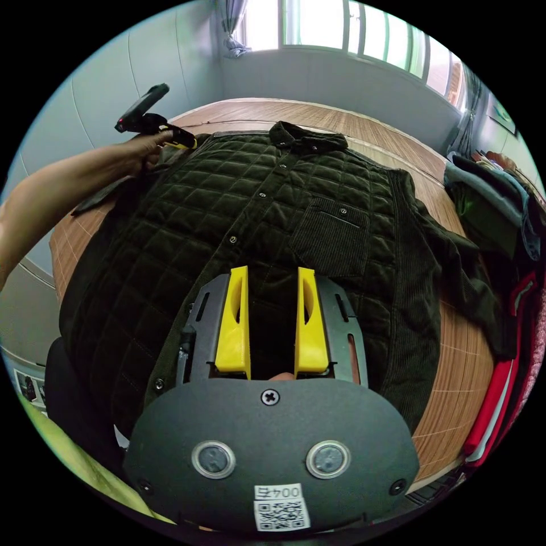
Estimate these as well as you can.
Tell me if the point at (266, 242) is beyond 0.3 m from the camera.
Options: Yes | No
No
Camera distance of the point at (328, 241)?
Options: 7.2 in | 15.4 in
7.2 in
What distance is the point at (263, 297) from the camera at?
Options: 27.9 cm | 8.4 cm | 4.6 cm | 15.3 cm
15.3 cm
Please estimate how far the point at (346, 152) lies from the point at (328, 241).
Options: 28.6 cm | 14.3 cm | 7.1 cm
28.6 cm
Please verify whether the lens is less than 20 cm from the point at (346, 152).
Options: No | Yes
No
